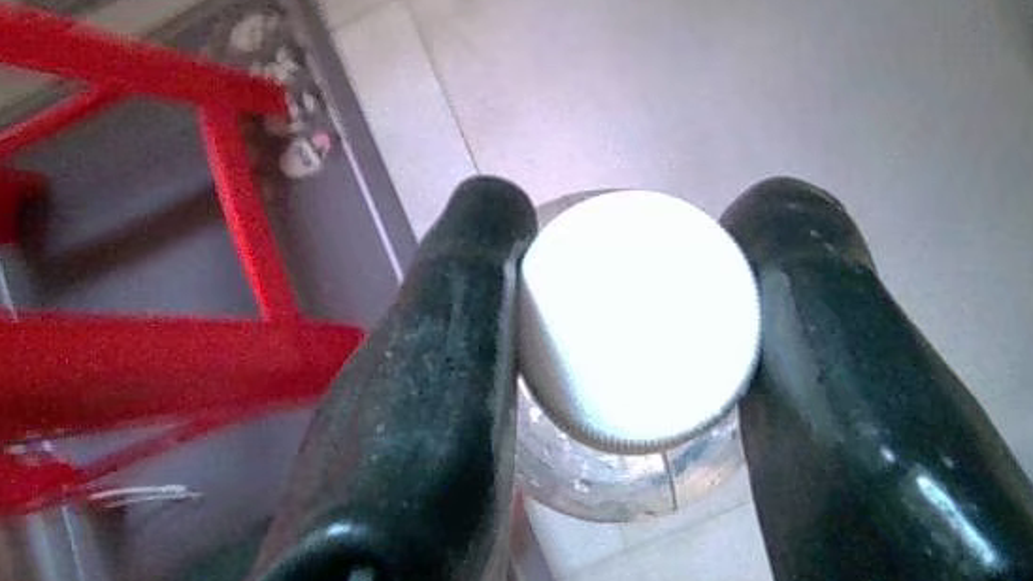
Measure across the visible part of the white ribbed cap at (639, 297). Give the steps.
Physical span ~ 2.8 cm
Edge pixels: (639, 191), (639, 451)
Span in the image = 451 - 191 = 260 px
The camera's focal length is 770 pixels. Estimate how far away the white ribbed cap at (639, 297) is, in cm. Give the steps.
Distance = focal length * physical span / span in the image = 770 * 2.8 / 260 = 8.3 cm
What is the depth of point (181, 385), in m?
0.51
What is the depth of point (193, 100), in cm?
67.6
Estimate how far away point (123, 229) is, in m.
0.81
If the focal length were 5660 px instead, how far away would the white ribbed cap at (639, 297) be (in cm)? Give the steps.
Distance = focal length * physical span / span in the image = 5660 * 2.8 / 260 = 61.0 cm
